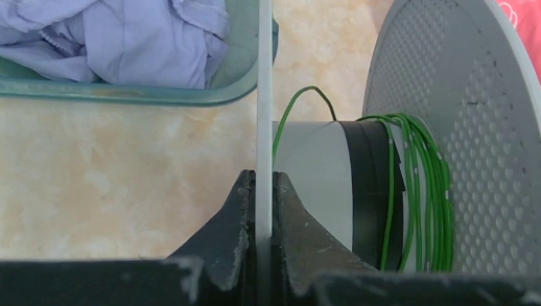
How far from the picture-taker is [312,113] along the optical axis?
1.676 feet

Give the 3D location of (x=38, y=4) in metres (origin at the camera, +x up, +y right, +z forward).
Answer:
(0.116, -0.183, 0.343)

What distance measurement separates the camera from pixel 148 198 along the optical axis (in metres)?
0.416

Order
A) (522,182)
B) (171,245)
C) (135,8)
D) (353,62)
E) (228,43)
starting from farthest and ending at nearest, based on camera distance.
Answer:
1. (353,62)
2. (228,43)
3. (171,245)
4. (135,8)
5. (522,182)

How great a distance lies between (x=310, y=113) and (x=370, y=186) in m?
0.360

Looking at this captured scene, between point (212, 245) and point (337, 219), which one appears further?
point (337, 219)

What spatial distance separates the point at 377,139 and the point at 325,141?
0.019 metres

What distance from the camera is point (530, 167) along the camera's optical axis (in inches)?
4.12

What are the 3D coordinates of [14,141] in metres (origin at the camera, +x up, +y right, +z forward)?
(0.010, -0.220, 0.382)

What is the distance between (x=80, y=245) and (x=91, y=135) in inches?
3.85

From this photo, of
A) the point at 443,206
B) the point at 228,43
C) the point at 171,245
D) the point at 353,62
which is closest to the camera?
the point at 443,206

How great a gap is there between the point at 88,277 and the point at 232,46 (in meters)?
0.438

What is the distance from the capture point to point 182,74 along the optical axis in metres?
0.413

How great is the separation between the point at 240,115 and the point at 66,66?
0.177 meters

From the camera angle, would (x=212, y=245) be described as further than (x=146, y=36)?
No

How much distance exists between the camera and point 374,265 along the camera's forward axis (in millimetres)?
150

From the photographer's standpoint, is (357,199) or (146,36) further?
(146,36)

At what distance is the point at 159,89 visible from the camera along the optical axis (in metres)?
0.356

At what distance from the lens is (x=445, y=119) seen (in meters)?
0.149

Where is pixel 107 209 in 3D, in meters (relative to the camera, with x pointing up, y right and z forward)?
(-0.049, -0.144, 0.400)

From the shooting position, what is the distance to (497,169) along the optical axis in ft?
0.391

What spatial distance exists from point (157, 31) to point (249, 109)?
13.1 cm

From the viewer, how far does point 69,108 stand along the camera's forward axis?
0.406 metres
